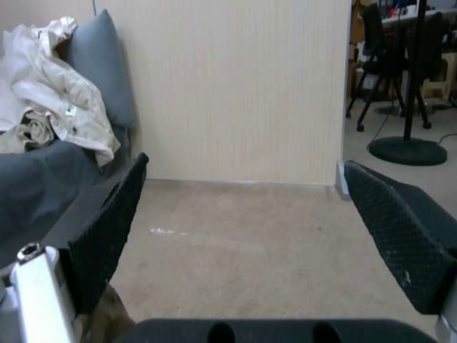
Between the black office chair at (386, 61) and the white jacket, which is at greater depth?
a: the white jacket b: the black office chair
b: the black office chair
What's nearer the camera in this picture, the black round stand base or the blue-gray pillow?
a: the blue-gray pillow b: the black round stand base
a: the blue-gray pillow
